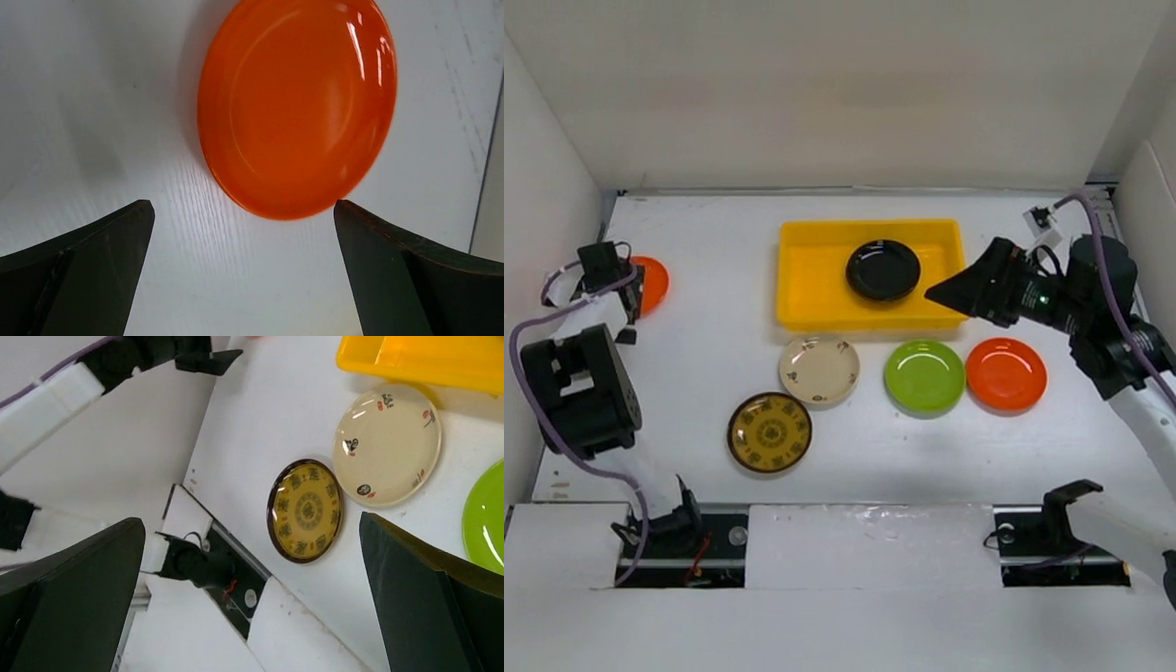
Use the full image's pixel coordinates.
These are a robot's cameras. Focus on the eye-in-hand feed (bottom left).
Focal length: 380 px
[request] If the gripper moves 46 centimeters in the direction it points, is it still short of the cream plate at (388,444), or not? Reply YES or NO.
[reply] NO
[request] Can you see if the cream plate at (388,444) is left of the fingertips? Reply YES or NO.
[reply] NO
